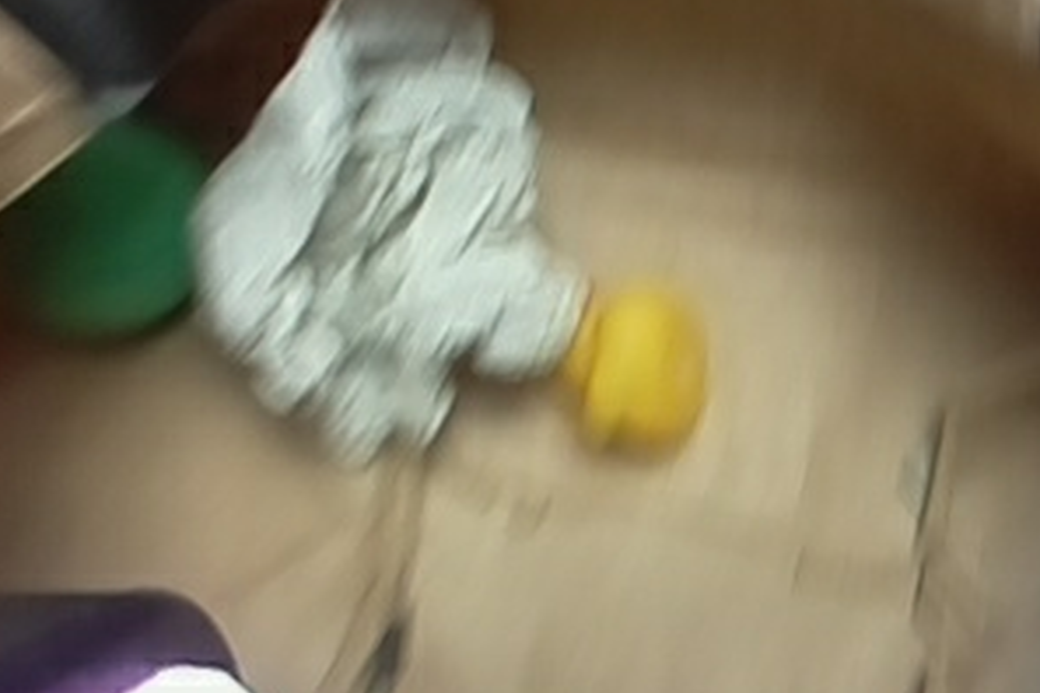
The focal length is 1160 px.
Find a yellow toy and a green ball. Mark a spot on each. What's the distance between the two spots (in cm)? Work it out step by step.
Yellow toy: at (639, 376), depth: about 22.9 cm
Green ball: at (92, 253), depth: about 21.8 cm
Difference in the image plane: about 10.7 cm
Depth difference = 22.9 - 21.8 = 1.1 cm
Distance = sqrt(difference in the image plane^2 + depth difference^2) = sqrt(10.7^2 + 1.1^2) = 10.8 cm
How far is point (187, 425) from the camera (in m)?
0.231
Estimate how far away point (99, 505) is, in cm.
22.6
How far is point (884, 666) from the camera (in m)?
0.228
